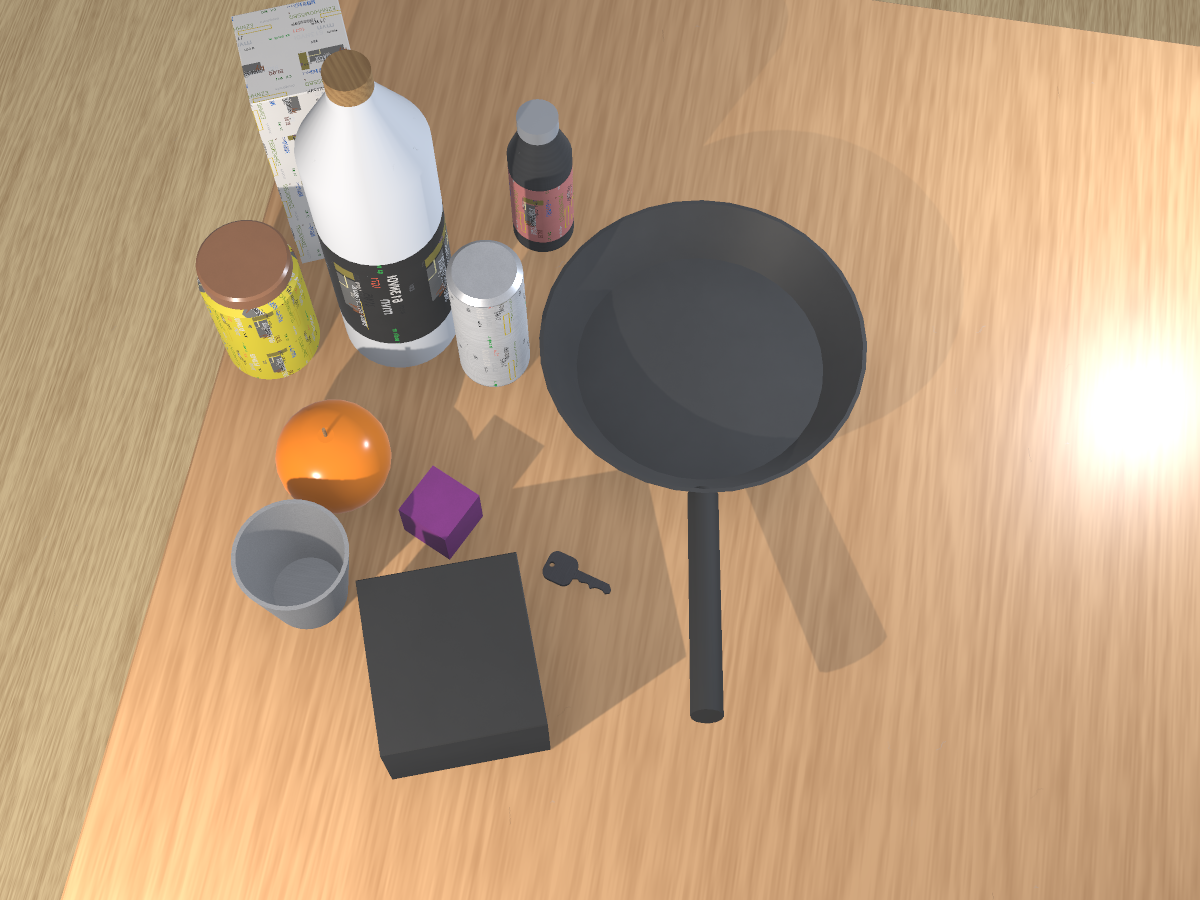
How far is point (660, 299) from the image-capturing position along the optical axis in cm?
127.4

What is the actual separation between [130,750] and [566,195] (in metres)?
0.51

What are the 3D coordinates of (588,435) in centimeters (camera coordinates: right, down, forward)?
(-0.8, -1.0, 119.9)

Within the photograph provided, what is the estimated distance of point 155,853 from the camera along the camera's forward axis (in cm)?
111.2

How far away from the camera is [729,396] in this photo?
48.88 inches

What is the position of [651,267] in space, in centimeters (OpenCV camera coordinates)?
(4.0, -14.1, 128.5)

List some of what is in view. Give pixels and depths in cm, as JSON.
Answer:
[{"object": "key", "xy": [570, 572], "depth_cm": 118.7}, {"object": "bottle", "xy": [377, 213], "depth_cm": 105.4}]

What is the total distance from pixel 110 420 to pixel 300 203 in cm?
78.7

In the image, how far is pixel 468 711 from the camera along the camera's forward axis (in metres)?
1.08

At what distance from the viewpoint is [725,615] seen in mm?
1178

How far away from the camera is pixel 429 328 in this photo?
3.988ft

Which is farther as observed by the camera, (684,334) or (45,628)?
(45,628)

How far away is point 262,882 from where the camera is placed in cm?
110.4

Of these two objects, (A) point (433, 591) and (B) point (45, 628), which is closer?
(A) point (433, 591)

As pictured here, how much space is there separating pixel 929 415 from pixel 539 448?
29.2 cm

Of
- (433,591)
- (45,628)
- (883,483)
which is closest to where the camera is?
(433,591)

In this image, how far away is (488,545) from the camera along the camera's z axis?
119.9 cm

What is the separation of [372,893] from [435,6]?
72.5 centimetres
